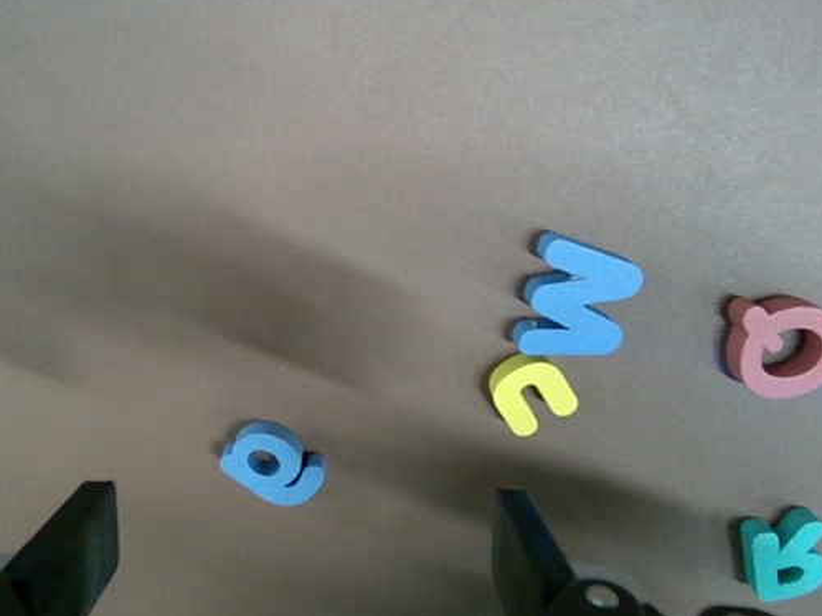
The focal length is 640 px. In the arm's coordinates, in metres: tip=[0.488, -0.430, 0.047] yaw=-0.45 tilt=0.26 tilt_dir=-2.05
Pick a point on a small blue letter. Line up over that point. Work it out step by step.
Small blue letter: pixel (273, 461)
Going straight down, the gripper lands at: (316, 407)
Gap right in the picture: about -0.016 m
Gap up in the picture: about -0.021 m
Picture right, in the arm's axes = (cos(yaw), sin(yaw)) = (cos(-0.45), sin(-0.45)) = (0.900, -0.435)
Picture up, in the arm's axes = (-sin(yaw), cos(yaw)) = (0.435, 0.900)
Move = gap right * picture right + gap up * picture up = -0.016 * (0.900, -0.435) + (-0.021) * (0.435, 0.900) = (-0.024, -0.012) m
New position = tip + move = (0.488, -0.430) + (-0.024, -0.012) = (0.464, -0.442) m
Distance to move = sqrt((-0.024)^2 + (-0.012)^2) = 0.027 m
Lined up already (within 0.02 m)? 0.027 >= 0.02, so no
